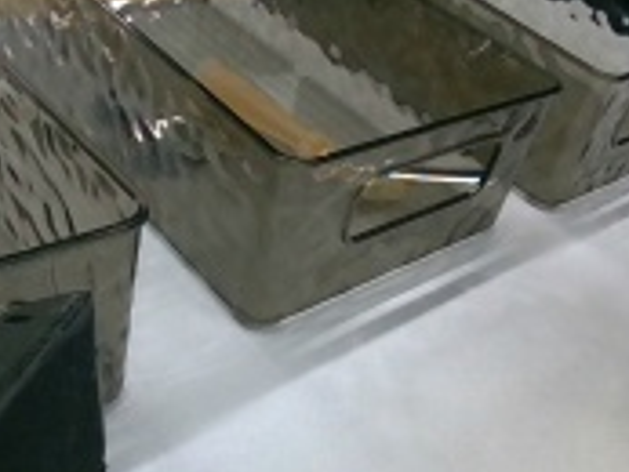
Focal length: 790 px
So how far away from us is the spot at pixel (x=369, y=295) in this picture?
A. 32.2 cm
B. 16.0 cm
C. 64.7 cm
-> A.
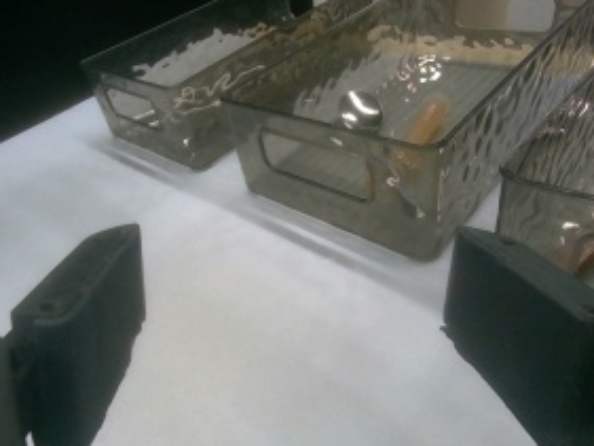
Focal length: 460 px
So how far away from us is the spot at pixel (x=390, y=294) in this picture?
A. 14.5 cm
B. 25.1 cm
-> B.
